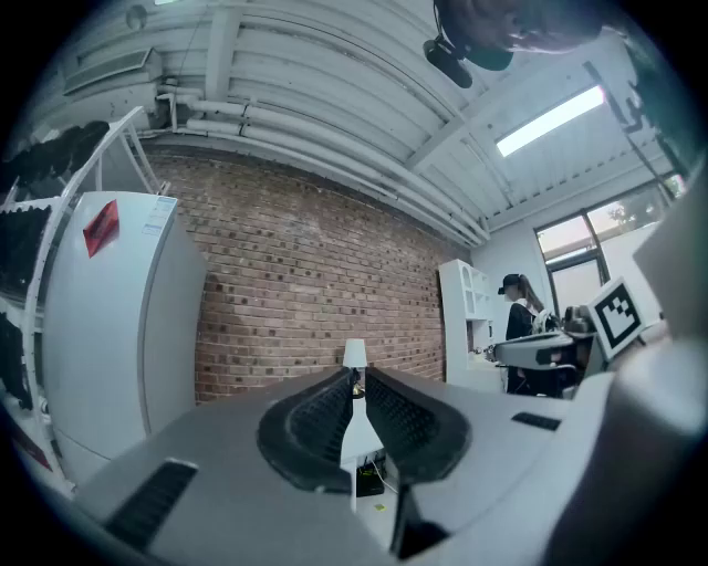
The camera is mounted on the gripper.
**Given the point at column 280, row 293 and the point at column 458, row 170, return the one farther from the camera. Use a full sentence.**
In terms of distance to the camera, between the point at column 280, row 293 and the point at column 458, row 170 the larger belongs to the point at column 458, row 170.

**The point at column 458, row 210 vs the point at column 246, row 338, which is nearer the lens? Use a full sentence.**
Of the point at column 458, row 210 and the point at column 246, row 338, the lower depth value goes to the point at column 246, row 338.

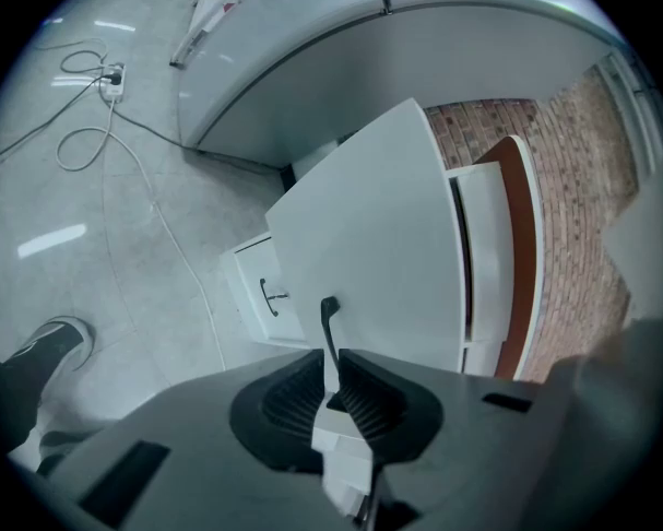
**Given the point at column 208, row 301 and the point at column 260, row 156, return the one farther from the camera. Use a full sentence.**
In terms of distance to the camera, between the point at column 208, row 301 and the point at column 260, row 156 the larger belongs to the point at column 260, row 156.

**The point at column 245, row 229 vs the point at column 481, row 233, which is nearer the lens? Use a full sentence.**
Of the point at column 245, row 229 and the point at column 481, row 233, the lower depth value goes to the point at column 481, row 233.

